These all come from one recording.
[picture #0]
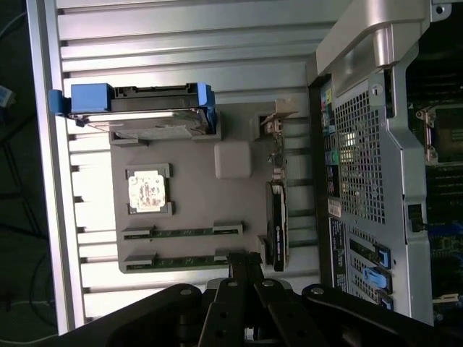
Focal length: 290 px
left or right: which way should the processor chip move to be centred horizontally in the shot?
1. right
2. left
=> 1.
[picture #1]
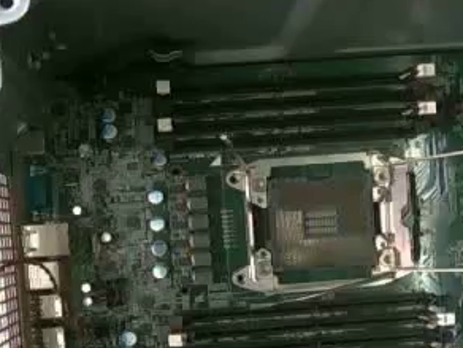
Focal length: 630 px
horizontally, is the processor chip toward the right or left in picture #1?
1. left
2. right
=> 2.
